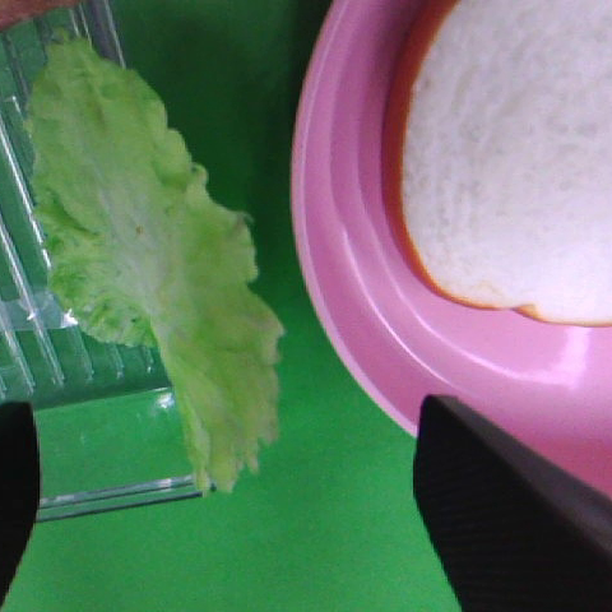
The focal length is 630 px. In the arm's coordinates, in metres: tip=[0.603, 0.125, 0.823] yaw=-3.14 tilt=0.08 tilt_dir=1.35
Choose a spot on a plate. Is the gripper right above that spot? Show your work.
Plate: at (551, 383)
Spot straight below the gripper: (224, 406)
Error right in the image ≈ 0.106 m
Error up in the image ≈ -0.035 m, ignoring height (the point only appears above the landing spot because of the viewpoint)
Image right, in the arm's axes = (cos(yaw), sin(yaw)) = (cos(-3.14), sin(-3.14)) = (-1.000, -0.002)
Image up, in the arm's axes = (-sin(yaw), cos(yaw)) = (0.002, -1.000)
Move = error right × image right + error up × image up = 0.106 × (-1.000, -0.002) + (-0.035) × (0.002, -1.000) = (-0.106, 0.035) m
Goal = tip + move = (0.603, 0.125) + (-0.106, 0.035) = (0.497, 0.160) m
Distance to move = √((-0.106)² + 0.035²) = 0.112 m
Lined up (within 0.02 m)? 0.112 ≥ 0.02, so no
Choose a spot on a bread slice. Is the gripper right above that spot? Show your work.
Bread slice: at (509, 137)
Spot straight below the gripper: (224, 406)
Error right in the image ≈ 0.071 m
Error up in the image ≈ 0.046 m
Image right, in the arm's axes = (cos(yaw), sin(yaw)) = (cos(-3.14), sin(-3.14)) = (-1.000, -0.002)
Image up, in the arm's axes = (-sin(yaw), cos(yaw)) = (0.002, -1.000)
Move = error right × image right + error up × image up = 0.071 × (-1.000, -0.002) + 0.046 × (0.002, -1.000) = (-0.071, -0.046) m
Goal = tip + move = (0.603, 0.125) + (-0.071, -0.046) = (0.532, 0.079) m
Distance to move = √((-0.071)² + (-0.046)²) = 0.085 m
Lined up (within 0.02 m)? 0.085 ≥ 0.02, so no
